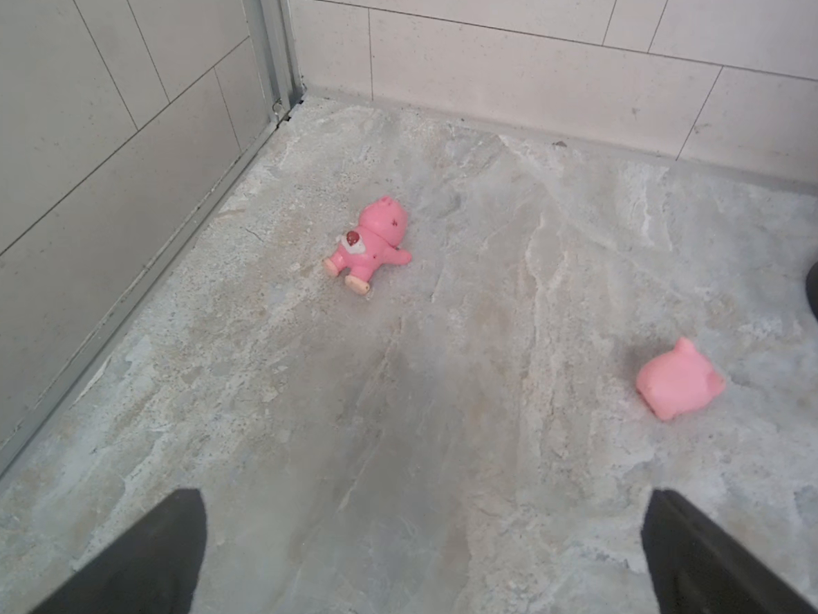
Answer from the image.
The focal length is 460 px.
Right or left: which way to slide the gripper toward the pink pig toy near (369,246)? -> left
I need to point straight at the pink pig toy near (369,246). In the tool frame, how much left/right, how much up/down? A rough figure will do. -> 4 centimetres left and 5 centimetres down
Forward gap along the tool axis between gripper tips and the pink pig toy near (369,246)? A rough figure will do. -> about 21 centimetres
